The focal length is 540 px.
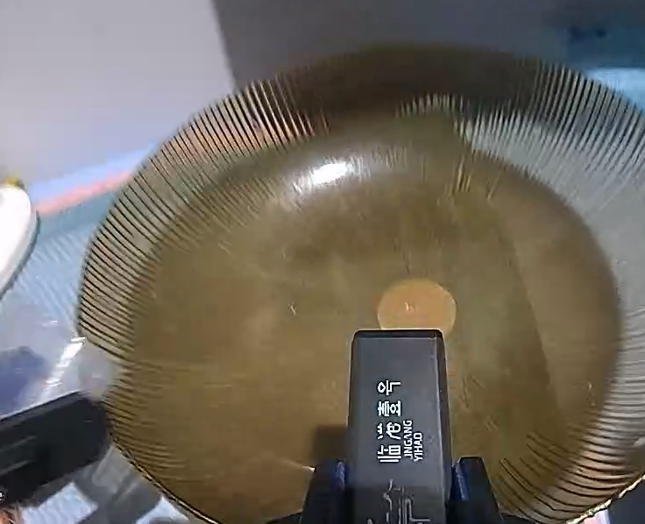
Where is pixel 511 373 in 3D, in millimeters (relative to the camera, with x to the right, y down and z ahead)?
(83, 48, 224)

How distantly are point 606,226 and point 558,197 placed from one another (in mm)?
34

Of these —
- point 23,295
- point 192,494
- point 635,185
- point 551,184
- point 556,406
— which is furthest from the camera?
point 23,295

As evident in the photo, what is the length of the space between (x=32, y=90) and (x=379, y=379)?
0.382m

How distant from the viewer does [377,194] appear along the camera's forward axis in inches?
11.98

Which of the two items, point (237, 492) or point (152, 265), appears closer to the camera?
point (237, 492)

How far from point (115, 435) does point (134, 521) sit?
72 millimetres

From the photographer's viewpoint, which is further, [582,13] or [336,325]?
[582,13]

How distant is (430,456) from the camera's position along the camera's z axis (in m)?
0.108

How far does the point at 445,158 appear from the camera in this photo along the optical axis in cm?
30.5

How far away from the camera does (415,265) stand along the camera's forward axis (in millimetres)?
271

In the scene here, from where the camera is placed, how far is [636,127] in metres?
0.227

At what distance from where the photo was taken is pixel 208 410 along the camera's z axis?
21.5 cm

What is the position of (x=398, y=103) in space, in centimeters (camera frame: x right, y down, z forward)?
(4.2, -9.2, 30.3)

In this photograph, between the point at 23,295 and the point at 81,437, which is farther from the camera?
the point at 23,295

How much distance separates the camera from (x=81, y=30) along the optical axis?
33.9cm

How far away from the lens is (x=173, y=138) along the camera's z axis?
0.884 ft

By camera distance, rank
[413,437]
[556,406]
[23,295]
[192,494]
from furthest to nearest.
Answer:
[23,295], [556,406], [192,494], [413,437]

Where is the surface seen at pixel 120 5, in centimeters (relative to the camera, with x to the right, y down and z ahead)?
(-14.4, -18.1, 33.0)

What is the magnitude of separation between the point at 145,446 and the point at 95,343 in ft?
0.161

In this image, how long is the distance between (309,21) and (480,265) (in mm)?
213

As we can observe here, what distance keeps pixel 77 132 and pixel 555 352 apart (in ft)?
1.256

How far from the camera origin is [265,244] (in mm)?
292
